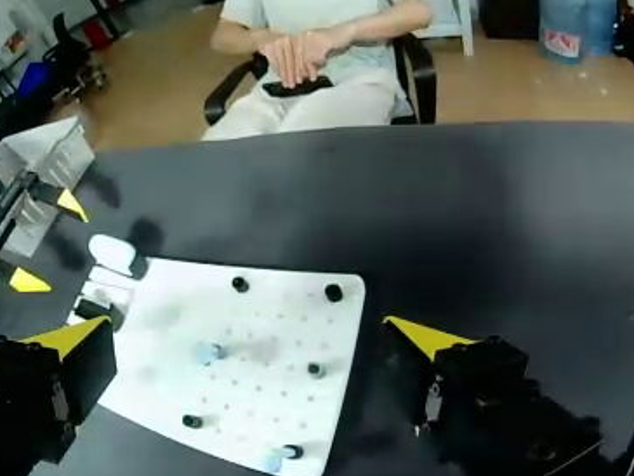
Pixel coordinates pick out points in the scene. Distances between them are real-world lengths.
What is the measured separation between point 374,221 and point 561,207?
0.17 m

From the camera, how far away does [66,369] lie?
0.219 ft

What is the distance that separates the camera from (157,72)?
2.54 meters

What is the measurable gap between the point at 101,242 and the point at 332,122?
442mm

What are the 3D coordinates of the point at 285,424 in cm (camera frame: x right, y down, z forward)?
(-1.7, 13.1, 23.2)

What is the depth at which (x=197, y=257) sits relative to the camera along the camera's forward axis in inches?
13.68

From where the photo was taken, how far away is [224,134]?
654mm

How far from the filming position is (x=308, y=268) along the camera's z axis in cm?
31.0

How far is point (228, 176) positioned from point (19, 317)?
0.34 metres

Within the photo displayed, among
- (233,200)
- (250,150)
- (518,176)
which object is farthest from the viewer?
(250,150)

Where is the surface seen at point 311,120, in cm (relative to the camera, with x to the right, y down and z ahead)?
(-0.6, -20.5, 62.4)

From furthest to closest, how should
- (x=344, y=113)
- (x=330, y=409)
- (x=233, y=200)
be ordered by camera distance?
(x=344, y=113)
(x=233, y=200)
(x=330, y=409)

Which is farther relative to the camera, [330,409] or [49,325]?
[49,325]

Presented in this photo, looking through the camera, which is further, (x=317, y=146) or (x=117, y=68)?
(x=117, y=68)

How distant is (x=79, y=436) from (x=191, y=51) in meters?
3.00

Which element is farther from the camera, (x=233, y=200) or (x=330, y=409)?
(x=233, y=200)

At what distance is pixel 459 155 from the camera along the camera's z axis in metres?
0.33

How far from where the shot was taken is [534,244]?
10.35 inches

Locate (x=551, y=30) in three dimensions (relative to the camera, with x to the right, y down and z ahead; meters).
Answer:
(1.205, -0.943, 1.319)

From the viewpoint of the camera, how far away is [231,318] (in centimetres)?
29.2

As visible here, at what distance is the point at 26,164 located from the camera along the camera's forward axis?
2.034 feet

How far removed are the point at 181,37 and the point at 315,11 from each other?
279.3 cm

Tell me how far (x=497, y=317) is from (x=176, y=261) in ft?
0.95
